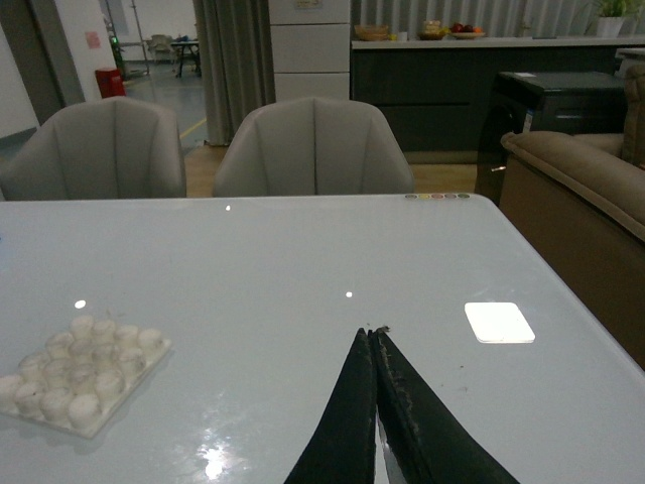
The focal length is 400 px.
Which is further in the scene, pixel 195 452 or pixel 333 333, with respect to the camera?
pixel 333 333

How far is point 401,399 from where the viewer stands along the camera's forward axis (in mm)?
74

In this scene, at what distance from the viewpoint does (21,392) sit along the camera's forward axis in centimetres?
37.7

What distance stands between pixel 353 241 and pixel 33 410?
0.49 m

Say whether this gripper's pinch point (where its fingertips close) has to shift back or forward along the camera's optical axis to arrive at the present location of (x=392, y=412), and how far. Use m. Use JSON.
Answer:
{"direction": "back", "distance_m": 0.025}

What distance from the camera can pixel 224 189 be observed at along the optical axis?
918mm

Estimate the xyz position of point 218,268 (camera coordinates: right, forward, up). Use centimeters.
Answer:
(-16.6, 63.1, -3.4)

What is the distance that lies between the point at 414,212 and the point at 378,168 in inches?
8.38

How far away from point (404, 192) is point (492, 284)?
0.40 metres

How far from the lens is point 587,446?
36.7 centimetres

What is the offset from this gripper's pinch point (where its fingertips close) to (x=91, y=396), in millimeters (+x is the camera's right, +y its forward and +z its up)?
(-226, 272, -118)

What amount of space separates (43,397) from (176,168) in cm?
67.3

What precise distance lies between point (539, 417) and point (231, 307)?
1.252 feet

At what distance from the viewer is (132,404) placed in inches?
15.90

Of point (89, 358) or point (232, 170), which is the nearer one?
point (89, 358)

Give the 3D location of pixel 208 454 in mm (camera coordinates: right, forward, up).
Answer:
(-104, 359, -187)

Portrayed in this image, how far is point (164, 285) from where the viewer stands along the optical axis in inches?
23.24

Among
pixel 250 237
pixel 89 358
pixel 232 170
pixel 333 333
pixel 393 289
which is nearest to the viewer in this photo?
pixel 89 358

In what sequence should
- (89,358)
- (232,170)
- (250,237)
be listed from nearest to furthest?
(89,358) < (250,237) < (232,170)

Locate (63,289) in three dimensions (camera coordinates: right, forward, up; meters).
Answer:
(-0.380, 0.582, -0.063)

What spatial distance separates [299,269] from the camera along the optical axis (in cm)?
62.6

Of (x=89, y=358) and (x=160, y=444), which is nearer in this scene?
(x=160, y=444)

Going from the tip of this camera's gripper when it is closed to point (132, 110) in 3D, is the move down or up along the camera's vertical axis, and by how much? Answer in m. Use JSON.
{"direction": "up", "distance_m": 0.366}

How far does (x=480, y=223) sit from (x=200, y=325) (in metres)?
0.53

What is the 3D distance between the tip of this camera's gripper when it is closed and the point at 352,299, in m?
0.46

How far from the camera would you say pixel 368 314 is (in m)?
0.53

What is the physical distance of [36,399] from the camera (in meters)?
0.37
